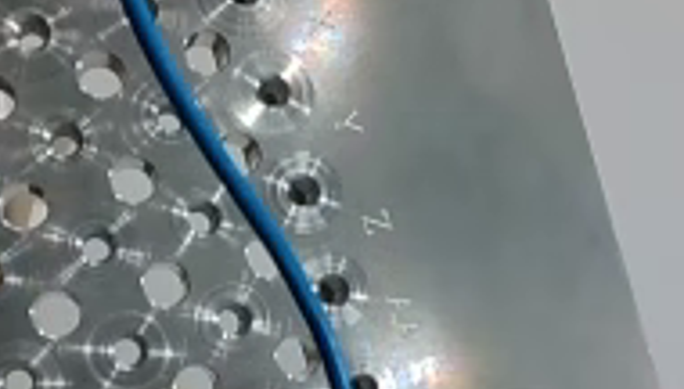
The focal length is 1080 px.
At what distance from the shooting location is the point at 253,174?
0.21 m

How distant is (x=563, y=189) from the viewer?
0.22m

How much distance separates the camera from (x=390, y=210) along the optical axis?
21.2 cm

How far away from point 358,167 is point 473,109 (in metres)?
0.03

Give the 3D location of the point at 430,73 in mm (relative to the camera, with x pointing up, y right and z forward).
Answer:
(24, 18, 219)

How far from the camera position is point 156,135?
0.668 ft

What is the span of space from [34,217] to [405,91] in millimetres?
75

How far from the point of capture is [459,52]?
0.727ft

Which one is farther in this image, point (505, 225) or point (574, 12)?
point (574, 12)

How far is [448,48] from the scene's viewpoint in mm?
221

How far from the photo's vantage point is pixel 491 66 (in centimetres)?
22.3

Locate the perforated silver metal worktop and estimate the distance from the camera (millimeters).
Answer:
(441, 70), 220 millimeters

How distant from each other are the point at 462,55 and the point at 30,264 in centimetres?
9.3

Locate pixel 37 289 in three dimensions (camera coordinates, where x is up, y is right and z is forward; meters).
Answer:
(-0.017, -0.054, 0.194)

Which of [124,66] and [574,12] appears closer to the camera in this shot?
[124,66]

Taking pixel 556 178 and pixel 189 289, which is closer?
pixel 189 289

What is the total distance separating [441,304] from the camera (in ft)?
0.69

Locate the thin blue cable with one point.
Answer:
(199, 124)

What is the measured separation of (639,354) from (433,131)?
6.2 cm
